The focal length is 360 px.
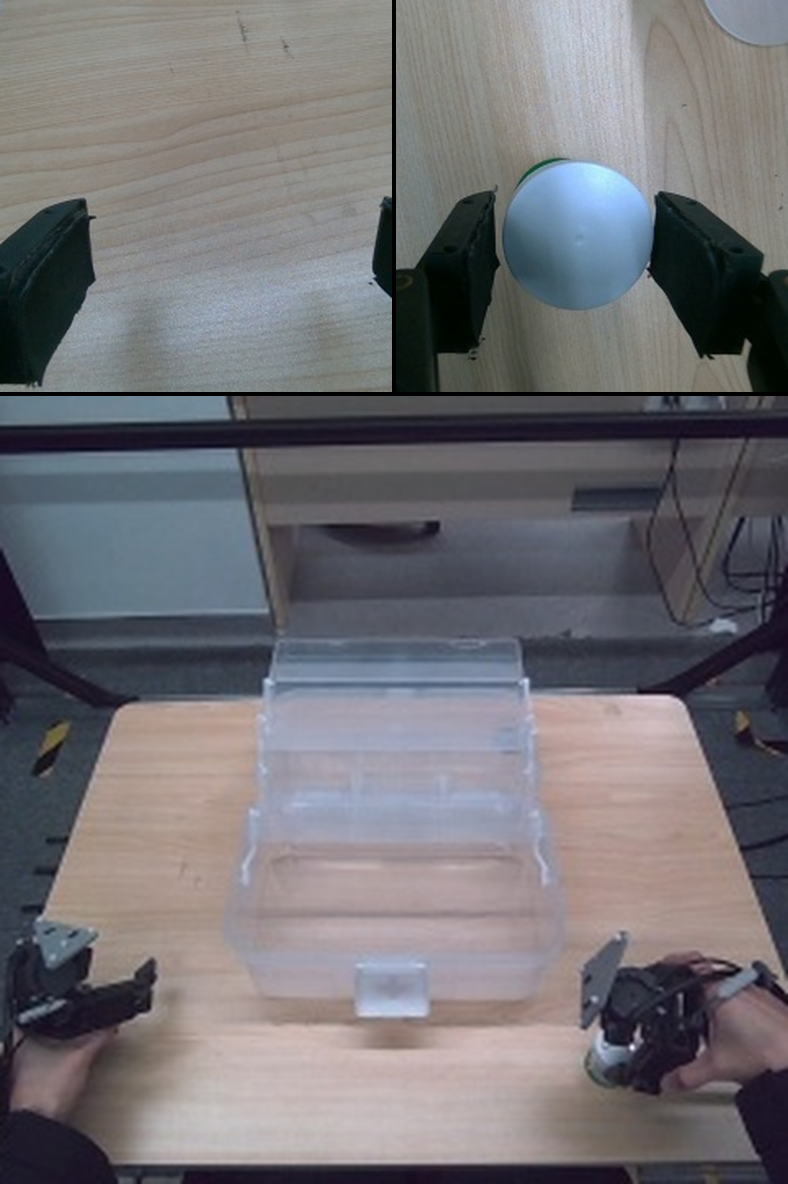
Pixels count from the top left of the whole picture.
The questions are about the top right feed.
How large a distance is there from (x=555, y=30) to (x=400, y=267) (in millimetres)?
116

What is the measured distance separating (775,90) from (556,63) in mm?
91

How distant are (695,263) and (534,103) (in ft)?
0.30

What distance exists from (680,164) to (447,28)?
0.355 feet

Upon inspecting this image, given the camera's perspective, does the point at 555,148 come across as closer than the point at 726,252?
No

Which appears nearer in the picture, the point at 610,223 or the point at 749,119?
the point at 610,223

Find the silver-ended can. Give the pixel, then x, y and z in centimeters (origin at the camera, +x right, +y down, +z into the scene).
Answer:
(576, 236), at (-0.4, 1.0, 8.5)

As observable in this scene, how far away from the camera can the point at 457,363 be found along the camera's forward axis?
0.15m

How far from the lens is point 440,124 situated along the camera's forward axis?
0.443ft

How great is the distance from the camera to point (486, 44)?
0.13 metres

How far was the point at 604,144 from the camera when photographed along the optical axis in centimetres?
14.7

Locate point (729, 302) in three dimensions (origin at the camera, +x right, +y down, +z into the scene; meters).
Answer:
(0.027, 0.021, 0.073)

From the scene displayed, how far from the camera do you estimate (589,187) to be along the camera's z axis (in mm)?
85

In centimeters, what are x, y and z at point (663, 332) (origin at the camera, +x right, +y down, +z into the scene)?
(3.1, 6.1, 16.4)

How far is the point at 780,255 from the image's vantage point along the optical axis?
168mm

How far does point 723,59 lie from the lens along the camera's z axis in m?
0.15

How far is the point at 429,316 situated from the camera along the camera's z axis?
0.184 feet

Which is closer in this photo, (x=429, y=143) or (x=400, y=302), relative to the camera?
(x=400, y=302)
